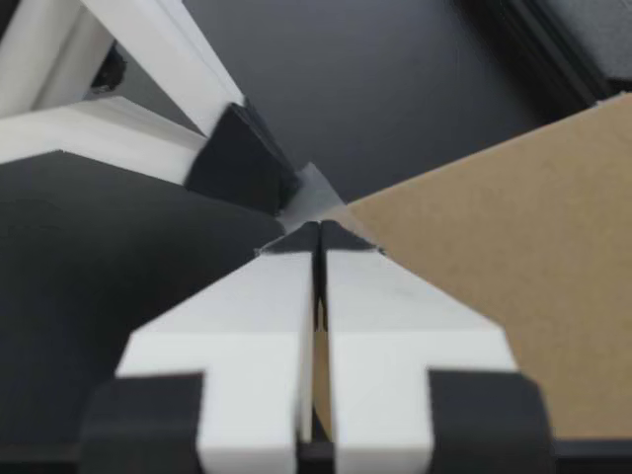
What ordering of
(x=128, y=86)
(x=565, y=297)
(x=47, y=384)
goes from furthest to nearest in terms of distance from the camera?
1. (x=128, y=86)
2. (x=47, y=384)
3. (x=565, y=297)

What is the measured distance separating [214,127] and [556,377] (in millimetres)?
108

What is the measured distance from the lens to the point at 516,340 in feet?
0.54

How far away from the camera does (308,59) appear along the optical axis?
34.6cm

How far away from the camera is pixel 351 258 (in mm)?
101

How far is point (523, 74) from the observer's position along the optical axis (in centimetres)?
35.2

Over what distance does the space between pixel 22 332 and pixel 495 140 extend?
252mm

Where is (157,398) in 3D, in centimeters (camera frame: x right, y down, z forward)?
(-1.5, 1.4, 6.0)

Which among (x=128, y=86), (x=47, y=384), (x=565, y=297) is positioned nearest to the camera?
(x=565, y=297)

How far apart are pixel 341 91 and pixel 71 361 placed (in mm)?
192

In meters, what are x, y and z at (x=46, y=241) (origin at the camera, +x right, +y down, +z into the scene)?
(-0.126, -0.002, 0.298)

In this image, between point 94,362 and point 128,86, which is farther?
point 128,86

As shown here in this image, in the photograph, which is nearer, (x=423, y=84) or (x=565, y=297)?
(x=565, y=297)

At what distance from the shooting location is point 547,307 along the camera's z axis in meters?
0.17

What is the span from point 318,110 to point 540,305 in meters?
0.20

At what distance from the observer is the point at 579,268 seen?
0.558 feet

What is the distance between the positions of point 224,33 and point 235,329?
309mm

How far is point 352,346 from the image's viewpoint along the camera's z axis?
2.56 inches

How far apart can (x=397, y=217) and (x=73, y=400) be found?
17.4 centimetres

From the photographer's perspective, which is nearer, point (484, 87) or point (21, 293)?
point (21, 293)

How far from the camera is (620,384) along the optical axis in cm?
16.1

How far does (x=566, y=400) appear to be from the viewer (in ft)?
0.53

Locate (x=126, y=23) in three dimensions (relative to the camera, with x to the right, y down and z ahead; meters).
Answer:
(-0.040, -0.048, 0.135)
